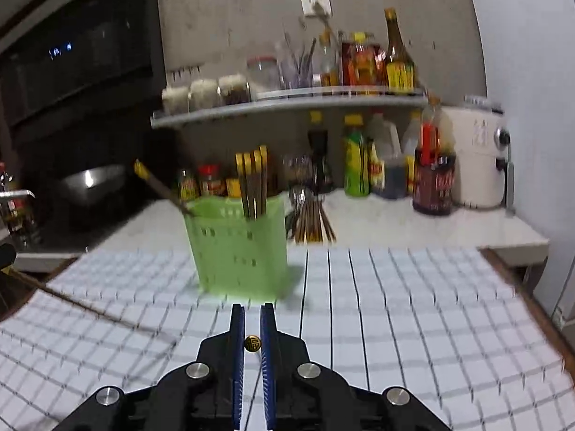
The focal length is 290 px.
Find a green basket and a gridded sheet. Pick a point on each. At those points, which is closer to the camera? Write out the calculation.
Green basket: at (240, 257), depth ≈ 40.5 cm
Gridded sheet: at (431, 320), depth ≈ 32.1 cm
Compare the depths: 32.1 < 40.5
Closer: gridded sheet
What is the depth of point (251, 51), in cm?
75.6
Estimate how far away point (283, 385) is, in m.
0.08
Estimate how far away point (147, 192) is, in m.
1.03
